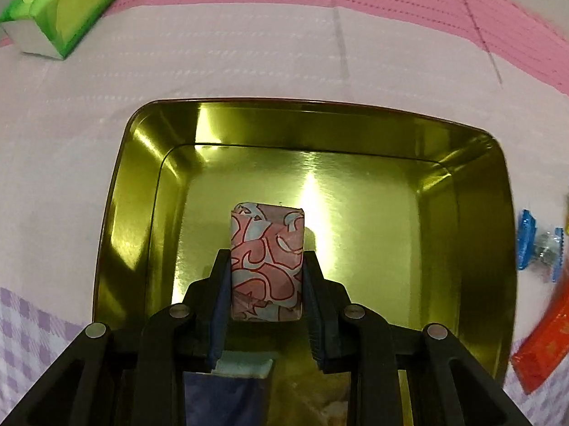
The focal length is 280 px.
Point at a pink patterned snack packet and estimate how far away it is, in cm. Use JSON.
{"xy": [267, 235], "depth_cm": 11.0}
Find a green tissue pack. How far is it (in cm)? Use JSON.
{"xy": [53, 13], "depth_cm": 14.5}
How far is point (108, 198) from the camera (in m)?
0.10
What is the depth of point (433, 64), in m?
0.17
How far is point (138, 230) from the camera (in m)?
0.12
